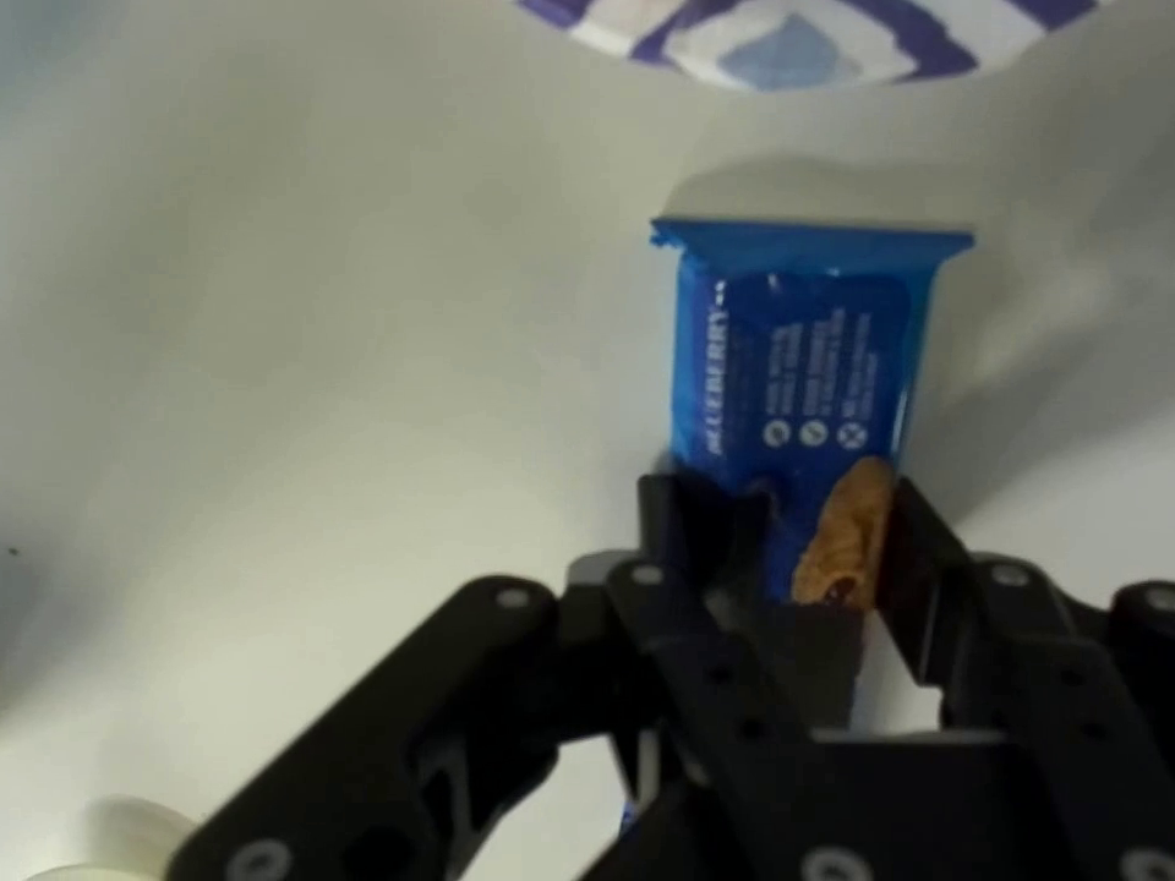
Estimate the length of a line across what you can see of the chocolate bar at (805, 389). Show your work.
Actual size ≈ 6.3 cm
Endpoints: (795, 599), (813, 226)
Size in the image = √((813 − 795)² + (599 − 226)²) = 373 px
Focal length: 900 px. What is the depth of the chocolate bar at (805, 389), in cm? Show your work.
Distance from the camera = focal length × actual size / size in the image = 900 × 6.3 / 373 = 15.2 cm
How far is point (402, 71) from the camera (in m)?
0.142
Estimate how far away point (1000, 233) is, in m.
0.149
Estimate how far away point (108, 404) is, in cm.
16.4
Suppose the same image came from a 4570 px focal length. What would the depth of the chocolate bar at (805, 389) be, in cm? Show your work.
Distance from the camera = focal length × actual size / size in the image = 4570 × 6.3 / 373 = 77.2 cm
